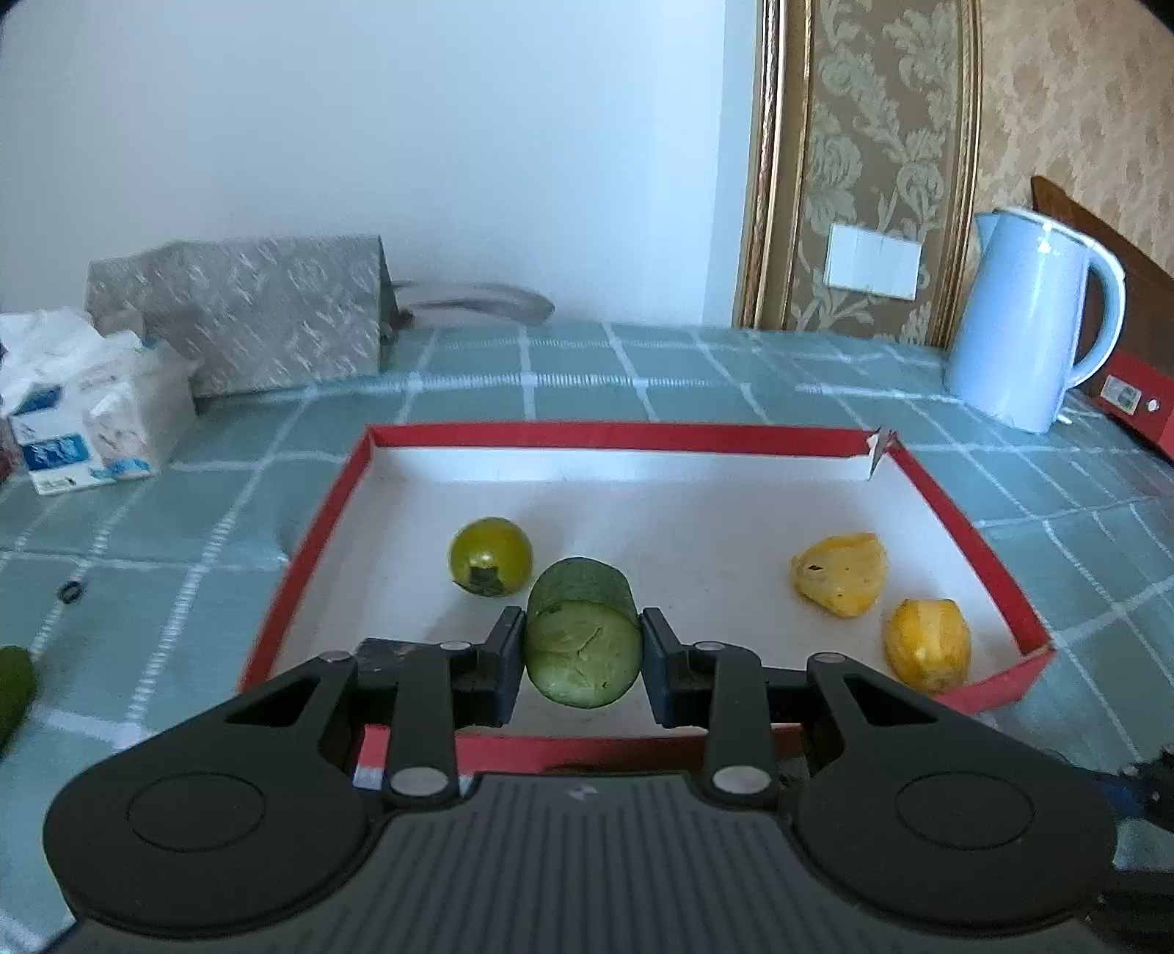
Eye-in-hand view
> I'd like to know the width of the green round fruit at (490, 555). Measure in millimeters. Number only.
34
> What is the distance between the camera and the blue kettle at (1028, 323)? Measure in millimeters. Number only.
422
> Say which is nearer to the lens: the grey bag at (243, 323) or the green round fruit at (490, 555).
green round fruit
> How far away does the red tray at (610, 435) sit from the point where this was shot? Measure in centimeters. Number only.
31.0
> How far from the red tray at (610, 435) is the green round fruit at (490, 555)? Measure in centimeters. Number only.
12.2
